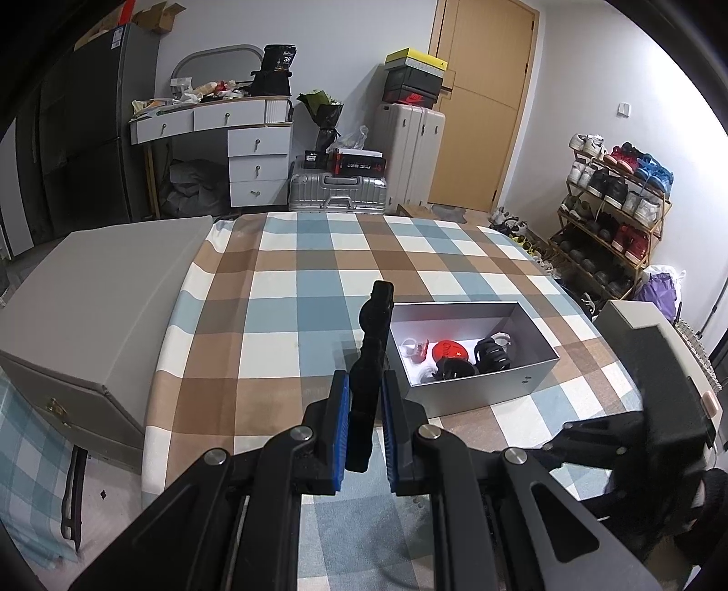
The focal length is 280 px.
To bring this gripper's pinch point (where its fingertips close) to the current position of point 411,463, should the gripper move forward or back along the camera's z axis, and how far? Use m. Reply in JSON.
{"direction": "back", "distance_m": 0.061}

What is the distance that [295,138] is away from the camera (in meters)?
1.520

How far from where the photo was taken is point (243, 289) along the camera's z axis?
352mm

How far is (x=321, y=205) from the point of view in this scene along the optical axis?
4.104ft

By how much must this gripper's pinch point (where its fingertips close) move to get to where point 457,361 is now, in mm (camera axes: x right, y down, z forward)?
(85, 11, 111)

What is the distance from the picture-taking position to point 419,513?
0.580 feet

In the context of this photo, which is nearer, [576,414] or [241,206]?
[576,414]

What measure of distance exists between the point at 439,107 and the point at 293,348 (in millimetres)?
2048

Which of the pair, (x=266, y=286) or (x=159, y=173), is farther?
(x=159, y=173)

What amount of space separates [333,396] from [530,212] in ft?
7.686

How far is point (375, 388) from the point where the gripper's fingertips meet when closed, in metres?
0.019

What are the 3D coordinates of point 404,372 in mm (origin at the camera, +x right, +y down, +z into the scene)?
(31, 47, 212)

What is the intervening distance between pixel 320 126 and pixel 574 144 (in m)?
1.527

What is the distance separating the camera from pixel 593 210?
3.689ft

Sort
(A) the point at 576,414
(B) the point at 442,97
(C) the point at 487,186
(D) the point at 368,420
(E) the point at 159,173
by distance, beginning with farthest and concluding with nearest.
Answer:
(C) the point at 487,186
(B) the point at 442,97
(E) the point at 159,173
(A) the point at 576,414
(D) the point at 368,420

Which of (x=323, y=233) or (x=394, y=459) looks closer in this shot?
(x=394, y=459)

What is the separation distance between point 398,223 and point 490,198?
79.31 inches

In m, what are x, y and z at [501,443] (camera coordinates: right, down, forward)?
(0.135, 0.130, 0.231)

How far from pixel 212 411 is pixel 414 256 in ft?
1.290

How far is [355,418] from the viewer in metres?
0.109

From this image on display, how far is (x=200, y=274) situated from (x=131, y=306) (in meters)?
0.129

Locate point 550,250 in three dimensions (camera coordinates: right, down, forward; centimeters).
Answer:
(121.7, -39.4, 151.1)

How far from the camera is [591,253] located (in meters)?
1.196

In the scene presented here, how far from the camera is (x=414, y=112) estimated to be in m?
1.170

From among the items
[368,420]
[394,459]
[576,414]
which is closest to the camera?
[394,459]

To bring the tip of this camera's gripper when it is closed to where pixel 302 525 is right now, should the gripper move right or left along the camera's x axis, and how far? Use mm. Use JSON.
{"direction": "left", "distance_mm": 45}

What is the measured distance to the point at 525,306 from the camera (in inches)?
16.41
